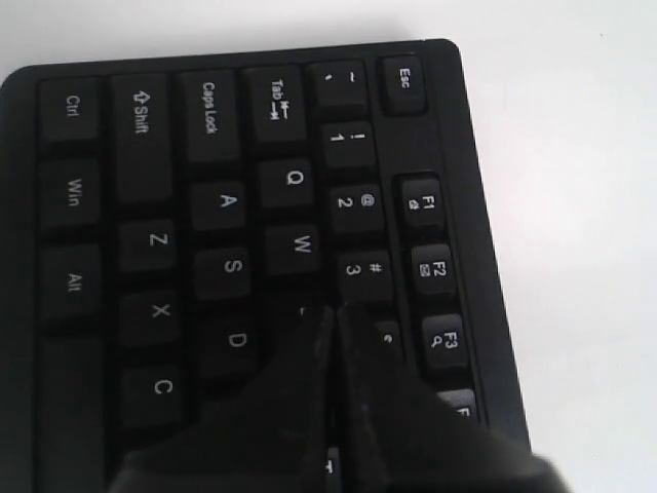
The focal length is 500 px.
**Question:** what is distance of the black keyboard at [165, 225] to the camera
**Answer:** Looks like 13.5 cm.

